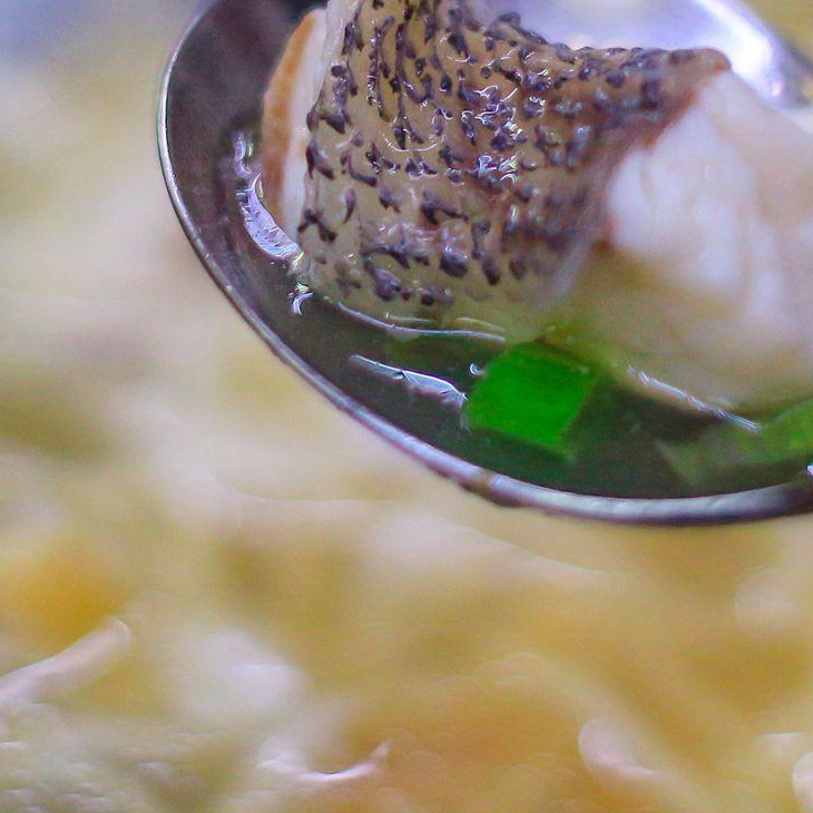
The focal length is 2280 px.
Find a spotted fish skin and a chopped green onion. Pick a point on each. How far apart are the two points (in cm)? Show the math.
Spotted fish skin: at (451, 140), depth ≈ 15.3 cm
Chopped green onion: at (764, 441), depth ≈ 15.2 cm
Difference across the image ≈ 2.9 cm
Depth difference = 15.3 - 15.2 = 0.1 cm
Distance = √(difference across the image² + depth difference²) = √(2.9² + 0.1²) = 2.9 cm
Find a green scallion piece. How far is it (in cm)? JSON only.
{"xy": [534, 398], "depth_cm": 15.3}
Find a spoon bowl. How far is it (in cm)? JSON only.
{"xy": [419, 366], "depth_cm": 15.8}
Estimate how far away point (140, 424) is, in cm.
20.2
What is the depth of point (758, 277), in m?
0.15
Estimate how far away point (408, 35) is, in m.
0.16
